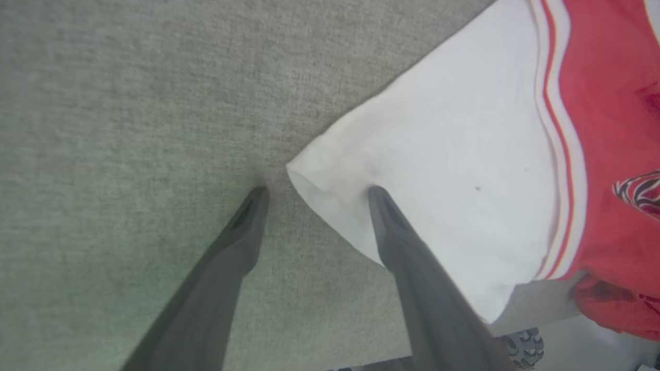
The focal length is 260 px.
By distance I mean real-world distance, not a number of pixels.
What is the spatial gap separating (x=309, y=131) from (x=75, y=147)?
0.076 m

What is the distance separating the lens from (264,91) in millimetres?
88

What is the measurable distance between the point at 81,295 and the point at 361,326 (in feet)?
0.395

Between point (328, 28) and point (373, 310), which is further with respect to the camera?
point (373, 310)

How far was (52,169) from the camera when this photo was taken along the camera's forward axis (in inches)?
3.03

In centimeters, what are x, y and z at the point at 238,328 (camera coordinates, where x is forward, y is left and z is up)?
(11.2, 4.0, -6.3)

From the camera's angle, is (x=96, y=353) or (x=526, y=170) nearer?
(x=96, y=353)

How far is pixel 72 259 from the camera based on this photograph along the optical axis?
85 mm

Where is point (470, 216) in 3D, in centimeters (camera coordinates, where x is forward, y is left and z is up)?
(12.4, -6.8, -1.5)

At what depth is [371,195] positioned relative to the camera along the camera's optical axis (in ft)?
0.322

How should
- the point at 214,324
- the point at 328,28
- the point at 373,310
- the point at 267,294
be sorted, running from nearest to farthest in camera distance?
the point at 214,324
the point at 328,28
the point at 267,294
the point at 373,310

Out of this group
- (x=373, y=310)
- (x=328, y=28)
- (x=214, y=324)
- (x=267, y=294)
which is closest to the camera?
(x=214, y=324)

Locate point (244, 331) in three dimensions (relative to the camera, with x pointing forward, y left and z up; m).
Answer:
(0.114, 0.038, -0.065)

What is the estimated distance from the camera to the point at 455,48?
0.102m

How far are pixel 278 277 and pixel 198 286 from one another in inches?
2.01

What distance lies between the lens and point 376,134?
100mm

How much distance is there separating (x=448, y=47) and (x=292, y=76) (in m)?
0.065

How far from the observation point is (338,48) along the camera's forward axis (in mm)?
91

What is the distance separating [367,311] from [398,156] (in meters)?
0.081

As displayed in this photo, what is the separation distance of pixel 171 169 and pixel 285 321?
3.26 inches

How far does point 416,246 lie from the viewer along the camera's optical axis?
7.4cm

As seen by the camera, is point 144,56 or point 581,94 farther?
point 581,94

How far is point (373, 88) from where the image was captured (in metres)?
0.098
